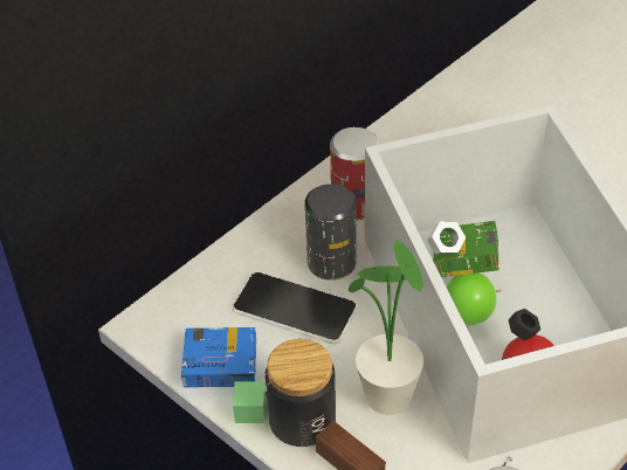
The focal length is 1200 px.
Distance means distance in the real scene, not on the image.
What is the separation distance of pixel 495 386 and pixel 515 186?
1.396 feet

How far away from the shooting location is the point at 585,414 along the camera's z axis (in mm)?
1405

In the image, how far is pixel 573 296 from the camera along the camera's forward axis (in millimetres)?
1572

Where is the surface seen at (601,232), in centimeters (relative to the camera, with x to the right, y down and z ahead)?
(35.8, -0.4, 149.1)

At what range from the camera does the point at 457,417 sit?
139.9cm

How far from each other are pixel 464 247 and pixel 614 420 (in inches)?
11.03

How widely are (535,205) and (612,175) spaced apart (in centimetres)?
13.3

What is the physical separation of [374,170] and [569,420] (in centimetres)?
38.8

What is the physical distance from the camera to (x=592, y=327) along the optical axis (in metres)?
1.535

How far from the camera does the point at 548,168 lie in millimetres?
1613

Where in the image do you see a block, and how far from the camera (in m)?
(350,456), 1.376 m

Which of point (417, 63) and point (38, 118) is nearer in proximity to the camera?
point (38, 118)

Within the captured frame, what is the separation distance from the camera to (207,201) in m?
1.879

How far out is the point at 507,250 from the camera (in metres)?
1.630

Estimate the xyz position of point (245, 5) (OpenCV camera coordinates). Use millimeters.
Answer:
(-96, -324, 1709)

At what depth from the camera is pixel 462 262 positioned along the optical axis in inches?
59.25

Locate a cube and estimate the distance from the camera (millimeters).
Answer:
[249,402], 1428 millimeters
